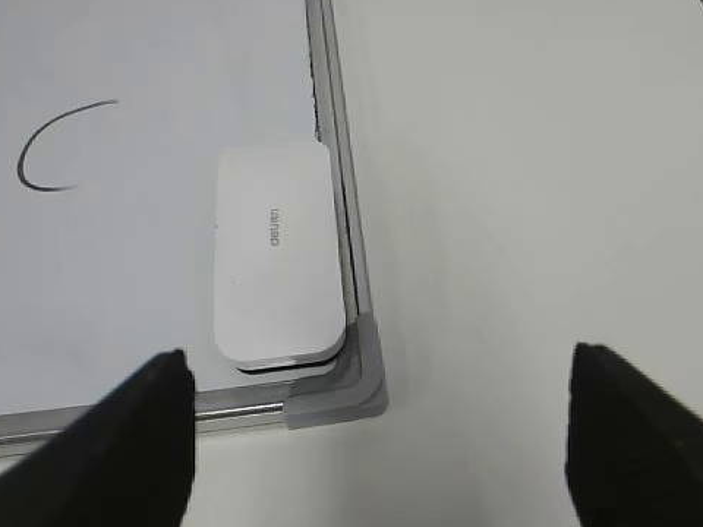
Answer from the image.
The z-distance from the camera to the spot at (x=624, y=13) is 48.7 centimeters.
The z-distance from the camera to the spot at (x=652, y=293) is 36.6 centimeters.
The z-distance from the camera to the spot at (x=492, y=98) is 44.9 centimeters.
